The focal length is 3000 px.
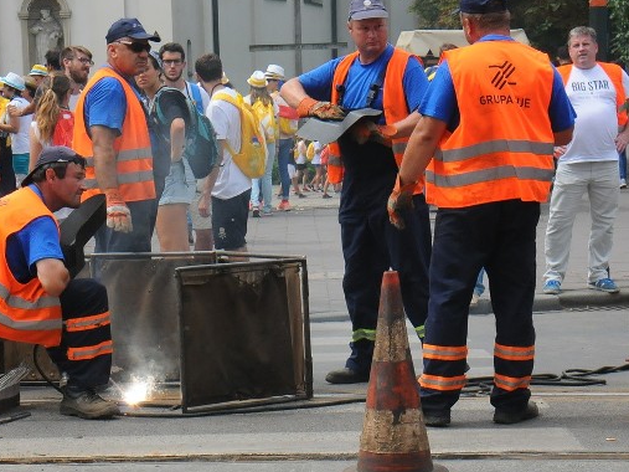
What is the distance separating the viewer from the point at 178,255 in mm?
16408

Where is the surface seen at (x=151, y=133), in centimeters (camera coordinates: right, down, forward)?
(-114, -72, 2095)

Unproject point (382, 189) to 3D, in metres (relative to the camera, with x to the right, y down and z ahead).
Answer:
(0.36, -0.25, 16.02)

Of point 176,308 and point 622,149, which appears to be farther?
point 622,149

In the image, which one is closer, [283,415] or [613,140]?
[283,415]

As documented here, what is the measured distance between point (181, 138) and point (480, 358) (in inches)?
146

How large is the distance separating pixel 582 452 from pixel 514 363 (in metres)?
1.22

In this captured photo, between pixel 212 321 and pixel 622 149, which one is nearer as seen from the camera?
pixel 212 321

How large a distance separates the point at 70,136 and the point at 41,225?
9.58 meters

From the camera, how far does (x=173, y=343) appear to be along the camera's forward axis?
53.9 ft

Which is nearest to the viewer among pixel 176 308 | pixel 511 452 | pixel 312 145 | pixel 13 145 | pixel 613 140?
pixel 511 452

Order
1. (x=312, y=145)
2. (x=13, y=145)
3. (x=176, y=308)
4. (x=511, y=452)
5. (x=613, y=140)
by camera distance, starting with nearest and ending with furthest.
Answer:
(x=511, y=452)
(x=176, y=308)
(x=613, y=140)
(x=13, y=145)
(x=312, y=145)

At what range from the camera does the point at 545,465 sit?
12607 mm

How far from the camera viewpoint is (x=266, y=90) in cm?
4144

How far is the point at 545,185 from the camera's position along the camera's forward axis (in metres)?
14.1

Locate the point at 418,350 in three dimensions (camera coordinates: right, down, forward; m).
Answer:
(0.67, 0.74, 19.26)

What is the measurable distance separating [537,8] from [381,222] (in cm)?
5789

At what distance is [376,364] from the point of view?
12.0 m

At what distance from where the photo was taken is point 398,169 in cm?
1588

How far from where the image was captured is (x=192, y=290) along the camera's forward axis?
14.8 meters

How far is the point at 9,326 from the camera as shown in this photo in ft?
48.4

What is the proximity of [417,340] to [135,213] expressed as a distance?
284cm

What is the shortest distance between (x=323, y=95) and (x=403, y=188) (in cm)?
255
